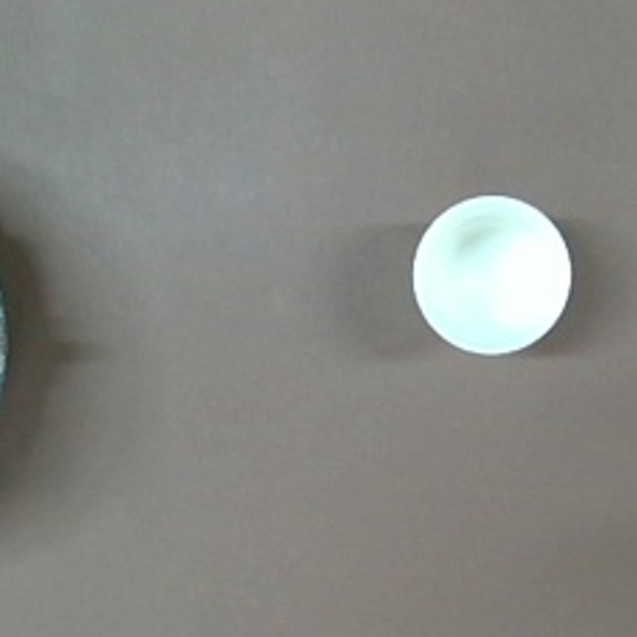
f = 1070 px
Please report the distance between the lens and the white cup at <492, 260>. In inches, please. 20.7
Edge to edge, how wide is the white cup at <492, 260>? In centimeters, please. 7.5
